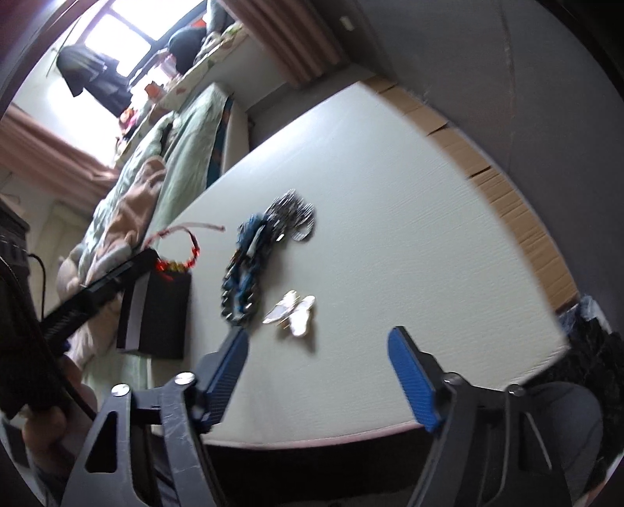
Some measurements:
Prompt: In this image, is the black box at column 160, row 312 over 10 centimeters away from the camera? (Y/N)
Response: Y

Prompt: In this image, is the surface at column 493, row 357 over 7 centimeters away from the camera? (Y/N)
Response: Y

Prompt: In this image, is the surface at column 314, row 132 over 62 centimeters away from the camera? (Y/N)
Response: N

Prompt: In this image, is the surface at column 265, row 151 over 10 centimeters away from the camera? (Y/N)
Response: Y

Prompt: In this image, is the surface at column 131, row 378 over 10 centimeters away from the camera? (Y/N)
Response: Y

Prompt: In this image, is the surface at column 134, row 379 over 65 centimeters away from the camera? (Y/N)
Response: N

Prompt: Let me know the depth of the surface at column 485, row 142. No need to be exact.
Response: 51 centimeters from the camera.

